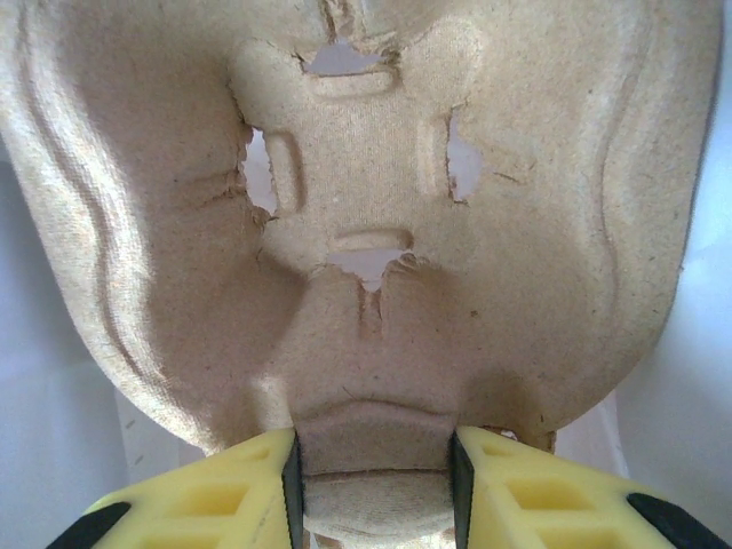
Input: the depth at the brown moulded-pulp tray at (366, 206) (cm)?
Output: 10.2 centimeters
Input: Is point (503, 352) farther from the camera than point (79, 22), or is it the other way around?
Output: point (503, 352)
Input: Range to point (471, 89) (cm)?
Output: 8.5 centimeters
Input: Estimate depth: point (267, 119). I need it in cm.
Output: 9.4 centimeters
